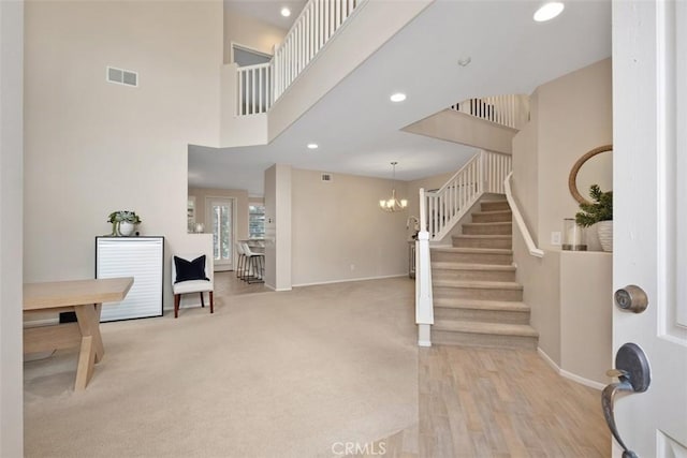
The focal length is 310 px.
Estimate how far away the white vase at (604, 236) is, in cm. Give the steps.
Endpoints: (604, 220), (604, 251)
Physical size ≈ 22.6 cm
Apparent size = 251 - 220 = 31 px
Depth = focal length · physical size / apparent size = 310 · 22.6 / 31 = 226.0 cm
